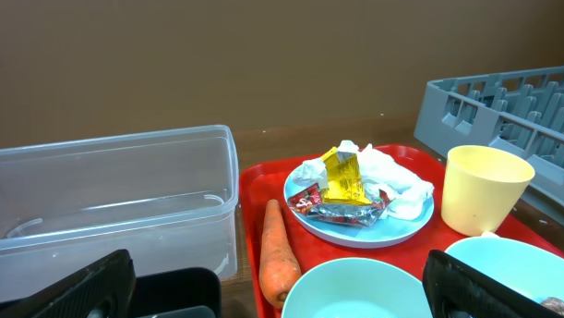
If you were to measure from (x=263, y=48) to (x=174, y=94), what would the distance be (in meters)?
0.182

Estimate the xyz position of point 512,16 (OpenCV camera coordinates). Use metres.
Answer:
(0.487, -0.301, 0.627)

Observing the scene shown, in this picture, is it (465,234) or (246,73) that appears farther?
(246,73)

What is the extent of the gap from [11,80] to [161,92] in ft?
0.754

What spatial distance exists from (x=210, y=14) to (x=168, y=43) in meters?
0.086

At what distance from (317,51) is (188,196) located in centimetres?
35.4

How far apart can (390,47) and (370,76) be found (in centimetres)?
6.6

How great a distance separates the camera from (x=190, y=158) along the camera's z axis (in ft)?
1.320

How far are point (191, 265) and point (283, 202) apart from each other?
0.160 m

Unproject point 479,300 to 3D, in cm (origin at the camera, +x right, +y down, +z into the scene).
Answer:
(4.6, 3.3, 7.0)

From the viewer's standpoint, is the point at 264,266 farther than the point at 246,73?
No

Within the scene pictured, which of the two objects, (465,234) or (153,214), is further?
(153,214)

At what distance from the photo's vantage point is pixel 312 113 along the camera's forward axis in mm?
623

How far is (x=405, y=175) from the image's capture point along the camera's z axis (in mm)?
357

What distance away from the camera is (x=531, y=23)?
25.42 inches

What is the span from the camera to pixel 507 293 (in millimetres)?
66

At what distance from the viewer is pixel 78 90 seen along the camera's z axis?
0.507m

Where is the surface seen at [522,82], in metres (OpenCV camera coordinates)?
(0.447, -0.142, 0.553)

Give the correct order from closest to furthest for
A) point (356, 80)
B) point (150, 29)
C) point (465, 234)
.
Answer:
point (465, 234), point (150, 29), point (356, 80)

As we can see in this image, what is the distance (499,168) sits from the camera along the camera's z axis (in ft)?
1.085

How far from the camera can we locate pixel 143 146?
38.4cm

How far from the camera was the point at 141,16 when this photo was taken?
47.8cm

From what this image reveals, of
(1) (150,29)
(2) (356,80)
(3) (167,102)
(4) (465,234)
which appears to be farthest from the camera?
(2) (356,80)
